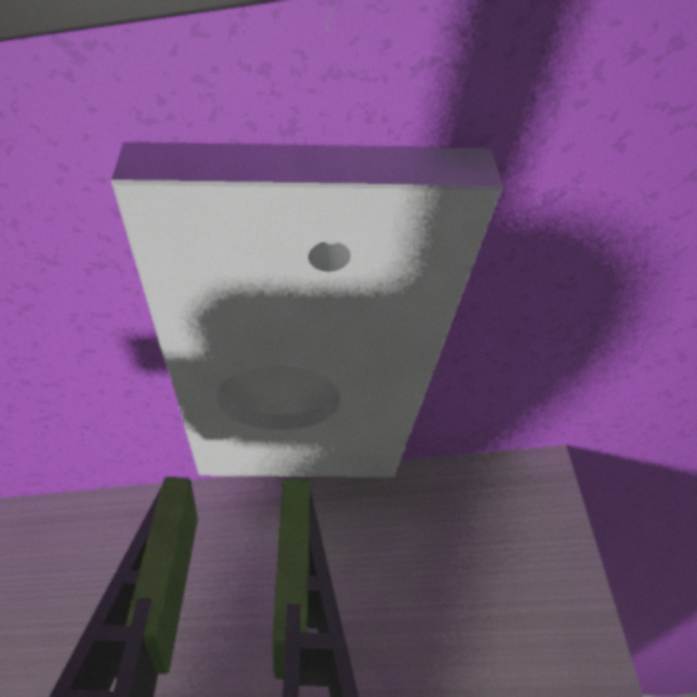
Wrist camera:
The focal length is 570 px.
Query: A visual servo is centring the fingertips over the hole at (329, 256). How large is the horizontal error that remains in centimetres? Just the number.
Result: 6.4
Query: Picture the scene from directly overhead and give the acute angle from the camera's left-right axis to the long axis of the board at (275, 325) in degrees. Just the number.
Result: 85
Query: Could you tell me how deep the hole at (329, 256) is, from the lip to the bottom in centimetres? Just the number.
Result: 0.7
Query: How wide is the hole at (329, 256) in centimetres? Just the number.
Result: 0.8
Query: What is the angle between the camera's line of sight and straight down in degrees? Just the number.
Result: 54
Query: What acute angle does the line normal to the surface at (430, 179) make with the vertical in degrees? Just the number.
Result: 88
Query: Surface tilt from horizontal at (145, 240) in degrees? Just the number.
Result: 0
